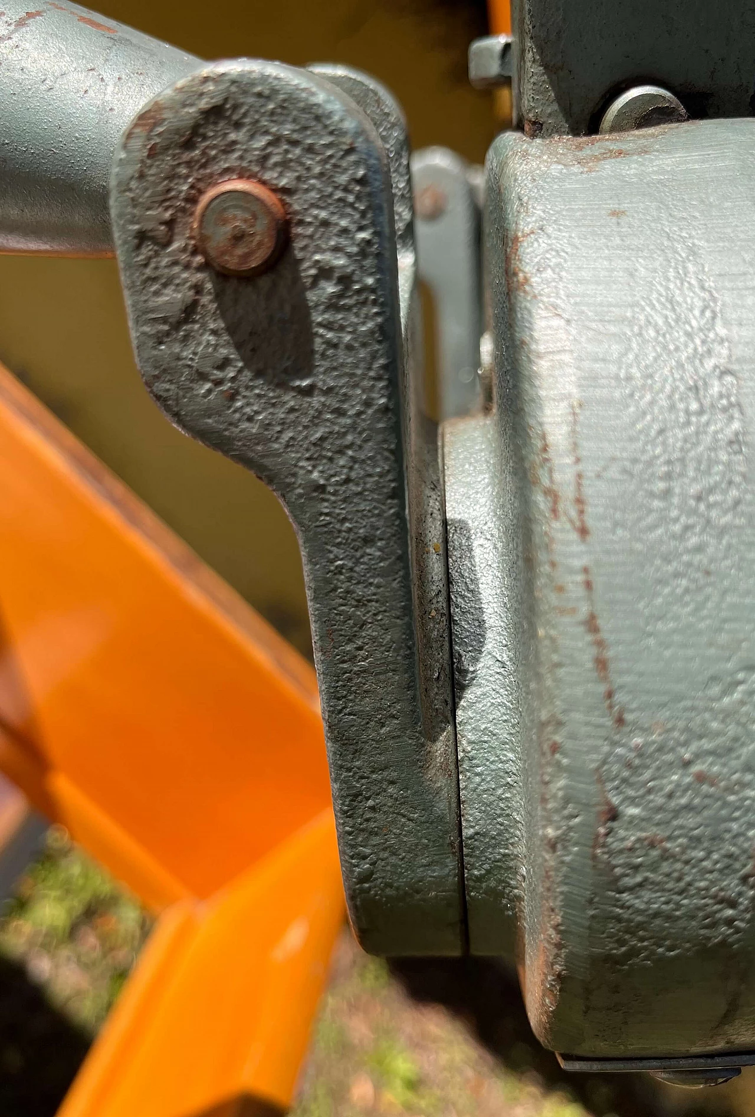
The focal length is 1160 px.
I want to know how far the dark painted metal part at x=313, y=442 is from the camera. Roughly is fine.
Answer: ~164 millimetres.
Give me the depth of the spot at pixel x=535, y=523. Roughly is fine.
Answer: ~157 millimetres.
Find the distance between the dark painted metal part at x=313, y=442 and the bolt at x=240, y=227. Roughly is fine.
Answer: ~31 millimetres.
how far away is the bolt at x=240, y=227 from the camera in this shot
Roughly is fine.
Answer: ~152 millimetres.
Estimate the real-world distance between the spot at pixel x=751, y=839 and the spot at pixel x=88, y=161. Roughly is fine.
Answer: ~146 millimetres.
How far off is the spot at pixel x=495, y=867 from the spot at pixel x=535, y=523? Roughly is fine.
Answer: ~63 millimetres.
